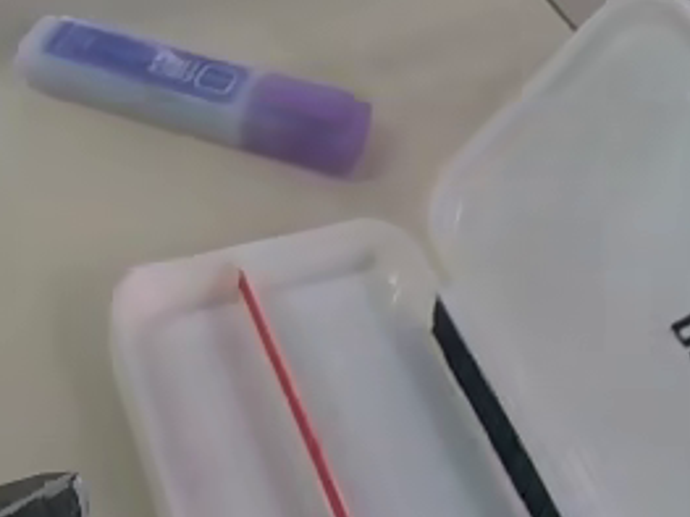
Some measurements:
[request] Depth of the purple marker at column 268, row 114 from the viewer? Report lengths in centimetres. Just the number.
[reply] 31.0
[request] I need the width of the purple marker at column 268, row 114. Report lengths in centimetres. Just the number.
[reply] 2.4
